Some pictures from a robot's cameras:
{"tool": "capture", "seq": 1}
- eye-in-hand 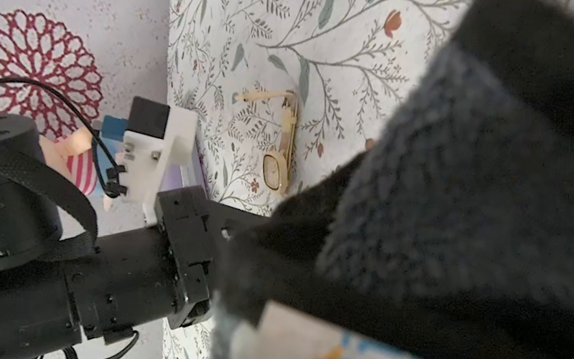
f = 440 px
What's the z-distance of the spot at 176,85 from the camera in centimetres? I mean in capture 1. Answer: 63.8
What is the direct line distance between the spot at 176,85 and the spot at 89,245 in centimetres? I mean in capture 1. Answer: 42.2
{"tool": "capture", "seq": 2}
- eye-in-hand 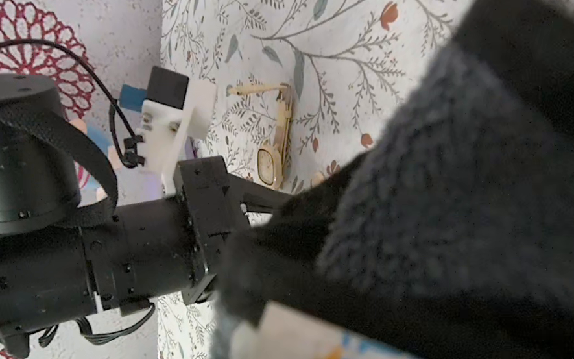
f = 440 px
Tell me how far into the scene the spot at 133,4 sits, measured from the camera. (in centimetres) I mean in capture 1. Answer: 71.5
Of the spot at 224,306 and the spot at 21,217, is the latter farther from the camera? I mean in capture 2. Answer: yes
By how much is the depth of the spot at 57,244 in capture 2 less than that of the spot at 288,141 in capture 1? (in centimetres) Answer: 16.3
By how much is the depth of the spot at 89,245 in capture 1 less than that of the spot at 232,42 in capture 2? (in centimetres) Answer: 23.3
